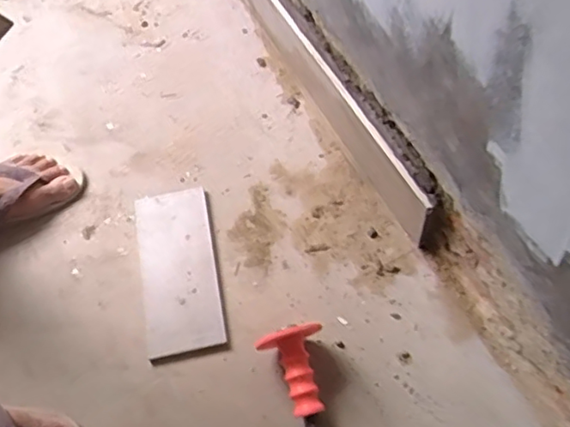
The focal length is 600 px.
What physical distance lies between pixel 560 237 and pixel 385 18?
254 millimetres

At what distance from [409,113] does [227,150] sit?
0.330 m

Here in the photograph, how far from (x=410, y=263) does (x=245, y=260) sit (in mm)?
210

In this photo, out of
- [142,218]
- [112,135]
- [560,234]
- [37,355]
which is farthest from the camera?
[112,135]

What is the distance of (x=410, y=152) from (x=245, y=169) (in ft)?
0.805

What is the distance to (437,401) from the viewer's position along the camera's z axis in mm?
657

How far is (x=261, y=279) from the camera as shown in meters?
0.755

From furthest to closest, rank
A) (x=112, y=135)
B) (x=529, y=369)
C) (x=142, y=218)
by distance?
(x=112, y=135), (x=142, y=218), (x=529, y=369)

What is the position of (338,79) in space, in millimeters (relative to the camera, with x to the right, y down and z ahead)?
(70, -176, 782)

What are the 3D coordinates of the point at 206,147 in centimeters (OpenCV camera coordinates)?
(-11.2, -9.5, 86.4)

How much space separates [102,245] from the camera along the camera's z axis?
79.9cm

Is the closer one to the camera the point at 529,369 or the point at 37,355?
the point at 529,369

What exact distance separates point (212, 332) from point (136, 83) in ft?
1.419

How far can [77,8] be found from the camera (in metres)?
1.037

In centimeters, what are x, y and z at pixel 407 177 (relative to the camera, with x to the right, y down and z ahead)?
(14.5, -4.3, 70.9)

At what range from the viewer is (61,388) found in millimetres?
697

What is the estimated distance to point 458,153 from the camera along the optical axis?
0.535 meters

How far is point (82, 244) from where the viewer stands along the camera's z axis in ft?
2.642

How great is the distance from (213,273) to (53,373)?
0.711 feet

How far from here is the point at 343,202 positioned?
80.1 centimetres

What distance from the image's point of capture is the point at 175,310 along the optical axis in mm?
735

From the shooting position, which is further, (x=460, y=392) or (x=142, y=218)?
(x=142, y=218)

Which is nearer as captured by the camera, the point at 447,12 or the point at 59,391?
the point at 447,12
